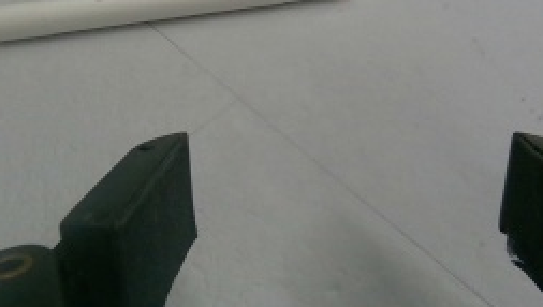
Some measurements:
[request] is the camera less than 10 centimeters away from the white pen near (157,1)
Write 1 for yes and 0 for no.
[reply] 0
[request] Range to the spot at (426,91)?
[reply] 16.9 centimeters
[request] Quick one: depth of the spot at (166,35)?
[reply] 18.4 centimeters
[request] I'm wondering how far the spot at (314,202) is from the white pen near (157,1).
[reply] 9.9 centimeters
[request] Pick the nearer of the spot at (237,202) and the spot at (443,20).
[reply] the spot at (237,202)
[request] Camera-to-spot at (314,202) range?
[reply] 14.7 centimeters
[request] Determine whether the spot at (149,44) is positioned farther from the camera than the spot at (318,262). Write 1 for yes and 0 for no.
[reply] 1
